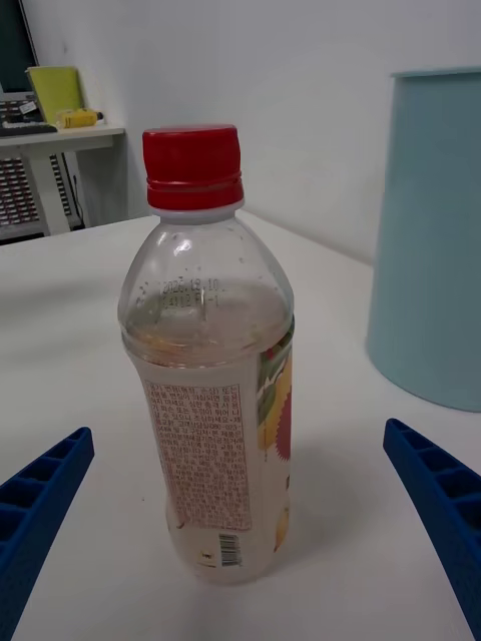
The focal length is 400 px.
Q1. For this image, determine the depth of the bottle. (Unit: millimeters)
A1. 132

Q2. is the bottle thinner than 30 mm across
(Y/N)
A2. N

